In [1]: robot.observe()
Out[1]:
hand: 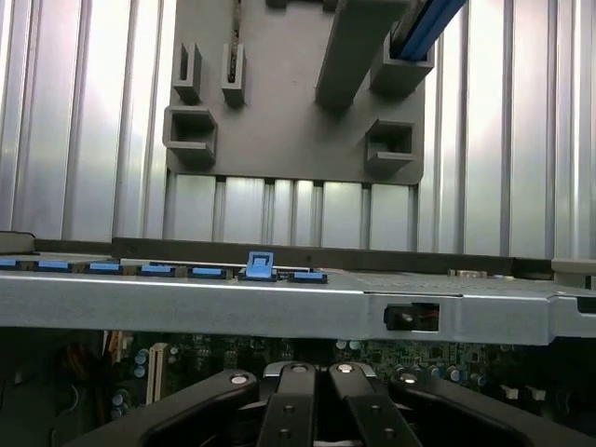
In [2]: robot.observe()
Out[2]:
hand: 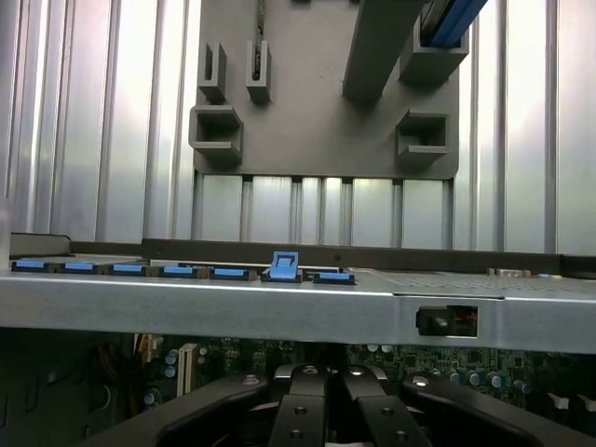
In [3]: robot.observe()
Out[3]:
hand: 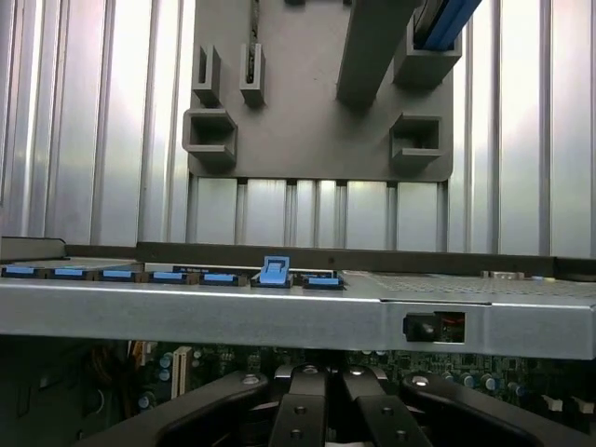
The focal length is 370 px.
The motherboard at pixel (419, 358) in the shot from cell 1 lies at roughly 27.7 centimetres from the camera.
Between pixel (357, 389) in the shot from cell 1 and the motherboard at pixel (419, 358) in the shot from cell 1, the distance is 20.6 centimetres.
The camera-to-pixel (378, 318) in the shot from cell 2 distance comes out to 11.9 centimetres.
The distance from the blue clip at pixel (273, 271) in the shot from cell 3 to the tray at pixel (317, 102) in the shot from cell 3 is 18.5 centimetres.
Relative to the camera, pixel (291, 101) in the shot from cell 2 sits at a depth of 29.5 centimetres.
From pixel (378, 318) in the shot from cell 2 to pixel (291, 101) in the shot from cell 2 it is 22.2 centimetres.
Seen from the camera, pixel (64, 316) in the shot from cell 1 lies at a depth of 12.3 centimetres.
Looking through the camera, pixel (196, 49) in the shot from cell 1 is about 28.4 centimetres away.
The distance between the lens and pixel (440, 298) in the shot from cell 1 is 13.0 centimetres.
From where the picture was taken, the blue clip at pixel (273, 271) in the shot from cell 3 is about 15.4 centimetres away.
